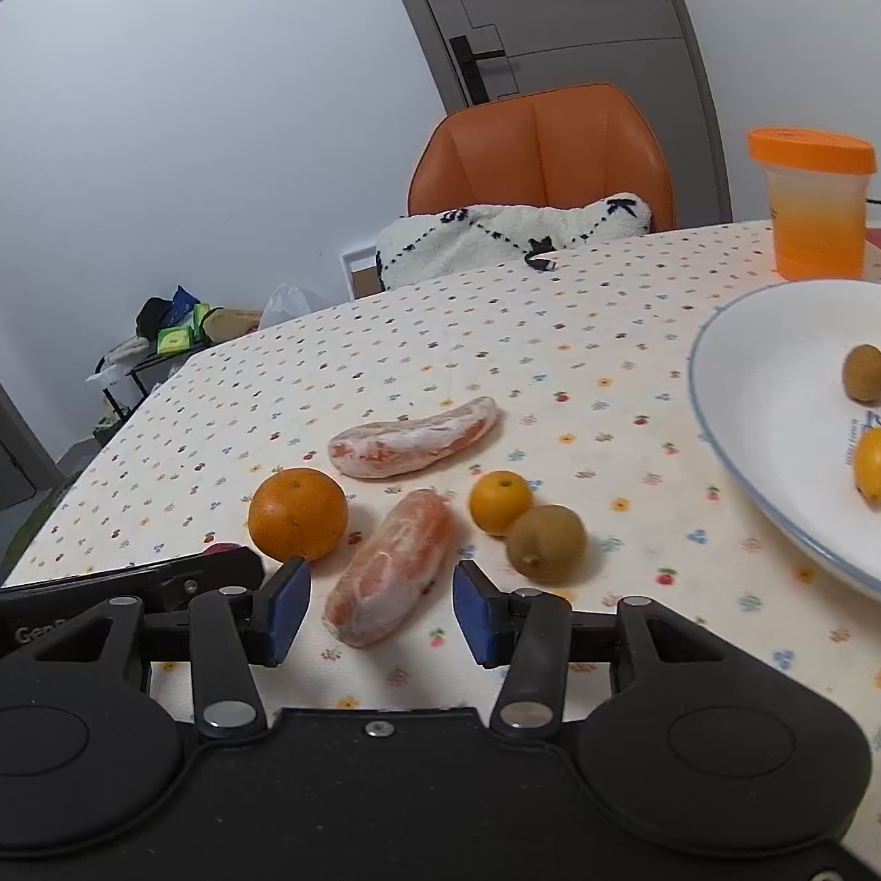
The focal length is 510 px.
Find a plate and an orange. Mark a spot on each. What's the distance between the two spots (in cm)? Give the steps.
Plate: at (772, 379), depth ≈ 17.7 cm
Orange: at (299, 514), depth ≈ 19.6 cm
Gap in the image plane ≈ 21.7 cm
Depth gap = 19.6 - 17.7 = 1.9 cm
Total distance = sqrt(gap in the image plane^2 + depth gap^2) = sqrt(21.7^2 + 1.9^2) = 21.8 cm
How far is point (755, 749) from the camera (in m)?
0.04
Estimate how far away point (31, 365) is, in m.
2.15
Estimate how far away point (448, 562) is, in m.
0.19
